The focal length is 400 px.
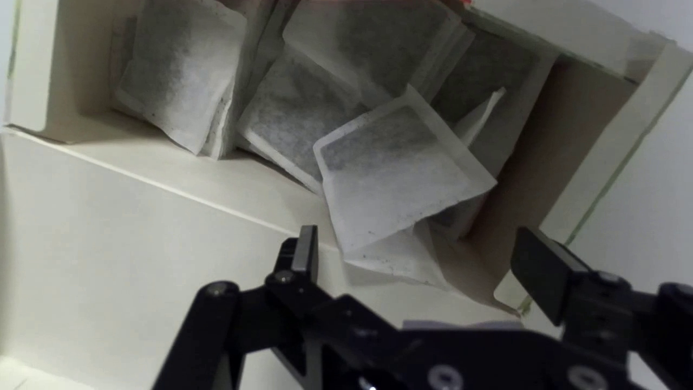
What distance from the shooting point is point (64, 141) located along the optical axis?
0.168m

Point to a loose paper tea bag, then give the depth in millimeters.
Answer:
(403,173), 178 millimeters

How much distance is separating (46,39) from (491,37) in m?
0.203

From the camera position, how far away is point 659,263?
33.4 centimetres

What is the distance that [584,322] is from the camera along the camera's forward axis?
95 millimetres

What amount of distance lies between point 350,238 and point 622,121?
118 millimetres

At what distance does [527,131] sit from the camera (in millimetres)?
241

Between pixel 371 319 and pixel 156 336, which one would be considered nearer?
pixel 371 319

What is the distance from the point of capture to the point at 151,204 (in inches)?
6.72

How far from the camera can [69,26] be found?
156 mm

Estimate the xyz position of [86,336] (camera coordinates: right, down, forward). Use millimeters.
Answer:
(-128, 68, 194)

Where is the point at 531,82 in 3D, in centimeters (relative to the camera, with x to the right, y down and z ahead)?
(10.5, -6.5, 22.5)

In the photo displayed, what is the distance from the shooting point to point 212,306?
3.91 inches

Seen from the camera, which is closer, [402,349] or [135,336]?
[402,349]

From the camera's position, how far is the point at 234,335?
9.6 centimetres

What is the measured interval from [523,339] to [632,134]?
0.110 metres

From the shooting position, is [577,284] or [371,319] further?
[577,284]
